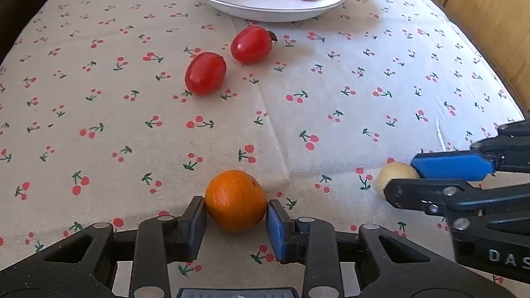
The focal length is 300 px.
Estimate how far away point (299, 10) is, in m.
0.246
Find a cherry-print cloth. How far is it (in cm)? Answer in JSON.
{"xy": [88, 128], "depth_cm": 20.0}
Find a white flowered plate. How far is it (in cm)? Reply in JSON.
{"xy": [246, 8], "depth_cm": 24.6}
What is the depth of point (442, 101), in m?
0.239
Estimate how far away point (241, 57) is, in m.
0.240
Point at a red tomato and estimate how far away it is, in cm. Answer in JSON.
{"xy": [204, 74], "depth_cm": 21.3}
